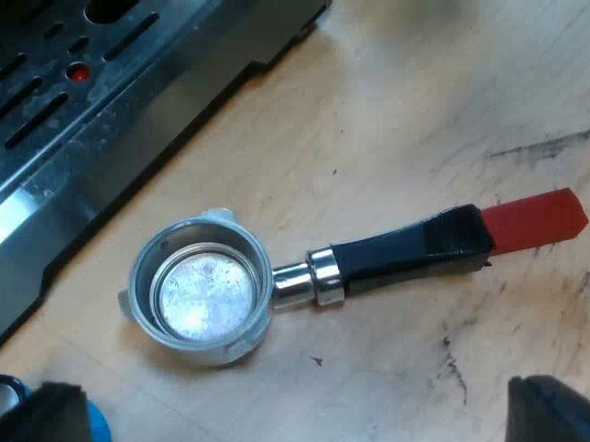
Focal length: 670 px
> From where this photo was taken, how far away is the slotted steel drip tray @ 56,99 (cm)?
~29.3 cm.
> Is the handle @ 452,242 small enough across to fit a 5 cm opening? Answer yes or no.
Yes.
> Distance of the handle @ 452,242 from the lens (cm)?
~29.6 cm.
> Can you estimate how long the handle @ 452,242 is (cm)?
~6.8 cm.
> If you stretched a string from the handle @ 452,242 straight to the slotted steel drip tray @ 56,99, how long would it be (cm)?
~18.5 cm.
